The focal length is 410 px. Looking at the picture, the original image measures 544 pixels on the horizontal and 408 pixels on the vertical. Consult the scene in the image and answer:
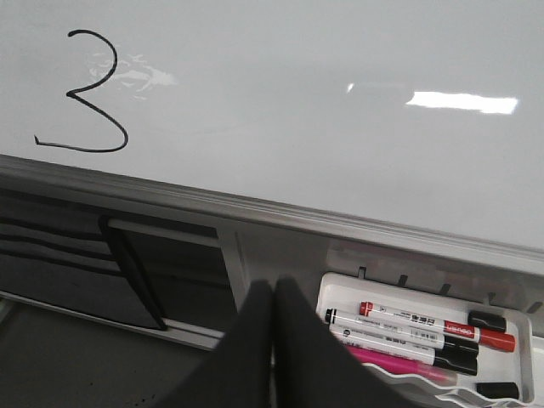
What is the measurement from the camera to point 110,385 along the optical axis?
1071 millimetres

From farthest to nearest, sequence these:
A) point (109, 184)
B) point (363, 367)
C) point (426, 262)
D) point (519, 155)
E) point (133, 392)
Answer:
point (133, 392) > point (109, 184) > point (426, 262) > point (519, 155) > point (363, 367)

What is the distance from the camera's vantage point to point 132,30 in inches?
12.42

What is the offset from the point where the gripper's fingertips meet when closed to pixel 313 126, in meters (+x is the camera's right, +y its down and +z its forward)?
(0.026, -0.081, 0.182)

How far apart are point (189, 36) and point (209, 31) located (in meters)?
0.016

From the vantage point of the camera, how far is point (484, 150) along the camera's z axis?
27.6cm

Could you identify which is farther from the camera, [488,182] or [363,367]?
[488,182]

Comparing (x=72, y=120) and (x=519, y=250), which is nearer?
(x=519, y=250)

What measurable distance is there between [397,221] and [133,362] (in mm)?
1019

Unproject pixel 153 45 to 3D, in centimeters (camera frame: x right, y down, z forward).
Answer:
(-9.2, -11.2, 31.4)

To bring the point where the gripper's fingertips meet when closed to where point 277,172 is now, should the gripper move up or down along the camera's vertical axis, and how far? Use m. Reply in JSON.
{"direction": "up", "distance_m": 0.049}

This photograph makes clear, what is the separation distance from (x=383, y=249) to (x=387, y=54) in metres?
0.138

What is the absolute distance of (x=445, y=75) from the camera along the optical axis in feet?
0.886

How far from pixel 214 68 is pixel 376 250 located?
7.19 inches

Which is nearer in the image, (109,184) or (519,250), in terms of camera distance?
(519,250)

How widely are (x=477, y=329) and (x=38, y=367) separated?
1131mm

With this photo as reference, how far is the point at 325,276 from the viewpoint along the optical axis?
0.434m

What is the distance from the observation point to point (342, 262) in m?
0.417

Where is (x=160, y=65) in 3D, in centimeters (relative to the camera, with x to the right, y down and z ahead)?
(-8.7, -9.8, 31.7)

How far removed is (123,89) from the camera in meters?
0.330

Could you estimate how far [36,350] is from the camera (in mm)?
1140

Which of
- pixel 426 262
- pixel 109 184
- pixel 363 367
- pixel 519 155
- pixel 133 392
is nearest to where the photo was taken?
pixel 363 367

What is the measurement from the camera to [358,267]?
1.379ft

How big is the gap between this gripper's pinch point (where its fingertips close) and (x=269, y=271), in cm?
34.8

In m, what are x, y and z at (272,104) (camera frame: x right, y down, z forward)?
(-0.002, -0.066, 0.303)

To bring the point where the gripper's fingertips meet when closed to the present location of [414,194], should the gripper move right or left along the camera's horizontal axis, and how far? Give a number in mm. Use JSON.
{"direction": "right", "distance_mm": 97}

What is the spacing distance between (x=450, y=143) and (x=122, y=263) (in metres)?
0.413
